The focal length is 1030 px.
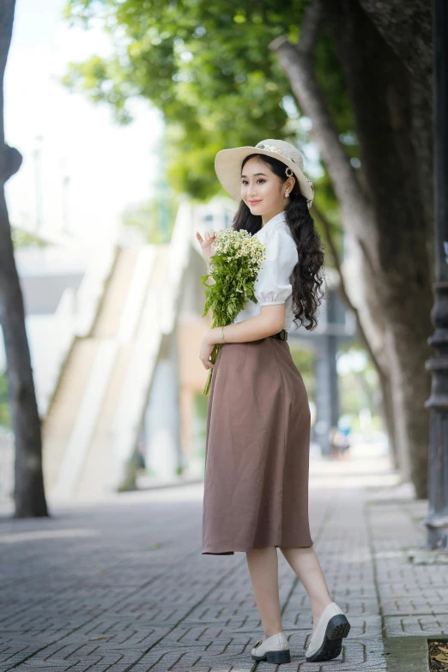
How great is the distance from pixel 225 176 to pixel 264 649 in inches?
80.4

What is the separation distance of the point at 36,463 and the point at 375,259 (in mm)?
5084

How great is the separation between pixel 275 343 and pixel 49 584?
12.0 feet

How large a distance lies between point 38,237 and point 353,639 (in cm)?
2523

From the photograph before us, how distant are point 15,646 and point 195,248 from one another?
82.8 feet

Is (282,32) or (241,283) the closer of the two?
(241,283)

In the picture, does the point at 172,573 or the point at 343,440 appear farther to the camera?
the point at 343,440

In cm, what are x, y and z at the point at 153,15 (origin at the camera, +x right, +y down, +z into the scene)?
(-97, -440, 1416)

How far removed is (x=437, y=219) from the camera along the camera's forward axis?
7.71 m

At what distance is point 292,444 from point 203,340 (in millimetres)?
562

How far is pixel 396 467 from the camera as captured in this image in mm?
23141

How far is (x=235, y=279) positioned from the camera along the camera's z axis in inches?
167

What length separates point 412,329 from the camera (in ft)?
41.9

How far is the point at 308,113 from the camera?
1295cm

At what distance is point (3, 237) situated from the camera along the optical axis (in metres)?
12.4

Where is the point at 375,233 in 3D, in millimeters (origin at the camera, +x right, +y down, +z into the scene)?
(1869, -1260, 12711)

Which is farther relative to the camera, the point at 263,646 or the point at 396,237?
the point at 396,237

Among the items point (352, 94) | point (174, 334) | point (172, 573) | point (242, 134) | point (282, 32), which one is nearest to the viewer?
point (172, 573)

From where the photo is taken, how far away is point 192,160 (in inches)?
809

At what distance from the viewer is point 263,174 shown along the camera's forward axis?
4395 mm

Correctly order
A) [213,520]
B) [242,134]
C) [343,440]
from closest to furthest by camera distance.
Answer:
[213,520]
[242,134]
[343,440]

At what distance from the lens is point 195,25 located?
15.5 m

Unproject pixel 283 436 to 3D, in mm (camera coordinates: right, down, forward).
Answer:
(241, 405, 4156)
